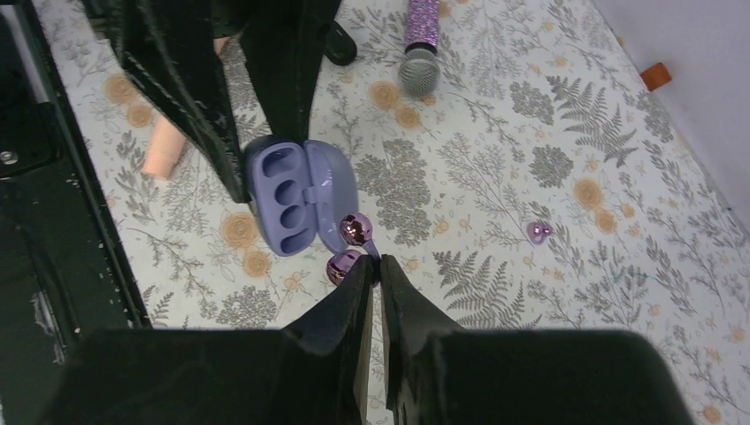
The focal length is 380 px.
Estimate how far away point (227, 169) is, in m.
0.173
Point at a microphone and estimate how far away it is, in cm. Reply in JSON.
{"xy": [420, 70], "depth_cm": 44.1}
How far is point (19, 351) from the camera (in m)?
0.354
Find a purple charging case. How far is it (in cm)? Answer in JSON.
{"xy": [301, 176], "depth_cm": 18.3}
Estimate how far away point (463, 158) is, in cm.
47.4
